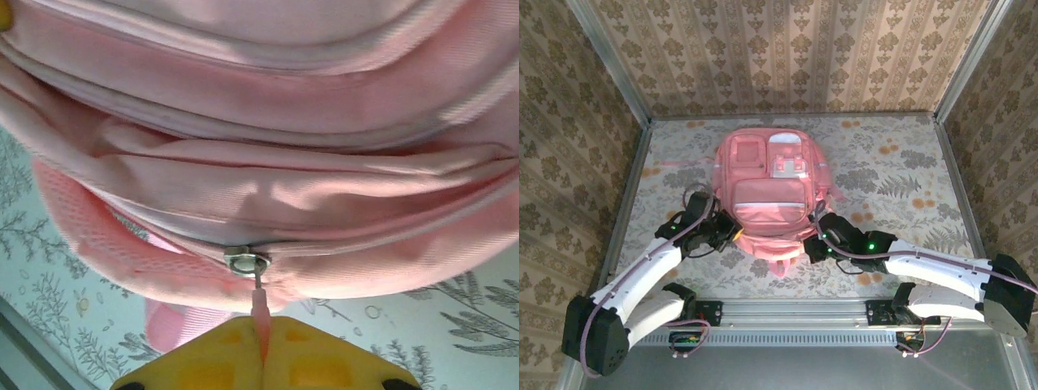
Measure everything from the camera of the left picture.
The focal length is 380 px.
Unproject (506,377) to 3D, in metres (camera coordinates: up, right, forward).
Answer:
(-0.075, 0.102, 0.157)

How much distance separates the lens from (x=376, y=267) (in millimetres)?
129

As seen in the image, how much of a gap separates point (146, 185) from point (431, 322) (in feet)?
0.448

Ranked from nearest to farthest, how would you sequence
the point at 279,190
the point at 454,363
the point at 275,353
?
1. the point at 275,353
2. the point at 279,190
3. the point at 454,363

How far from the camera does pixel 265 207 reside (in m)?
0.121

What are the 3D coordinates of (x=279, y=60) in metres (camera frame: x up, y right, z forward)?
(0.044, 0.007, 0.124)

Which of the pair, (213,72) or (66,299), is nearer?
(213,72)

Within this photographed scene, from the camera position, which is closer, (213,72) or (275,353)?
(275,353)

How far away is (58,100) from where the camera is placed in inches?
5.80

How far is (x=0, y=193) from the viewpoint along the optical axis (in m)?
0.305

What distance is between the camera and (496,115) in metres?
0.125

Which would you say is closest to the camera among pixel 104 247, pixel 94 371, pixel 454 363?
pixel 104 247

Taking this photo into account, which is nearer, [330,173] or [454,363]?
[330,173]

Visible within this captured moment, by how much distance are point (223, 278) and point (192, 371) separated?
68mm

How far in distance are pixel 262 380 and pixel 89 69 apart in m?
0.126

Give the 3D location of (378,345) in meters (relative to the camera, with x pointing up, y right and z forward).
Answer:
(-0.070, 0.056, 0.178)

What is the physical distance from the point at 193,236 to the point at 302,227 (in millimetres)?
36

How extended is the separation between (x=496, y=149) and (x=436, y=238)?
0.115 ft

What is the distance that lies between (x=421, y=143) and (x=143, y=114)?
0.096 m

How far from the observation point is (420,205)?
126 millimetres

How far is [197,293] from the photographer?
0.139m

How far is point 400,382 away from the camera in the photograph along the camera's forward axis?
0.062 meters

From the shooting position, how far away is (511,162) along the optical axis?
0.406 ft
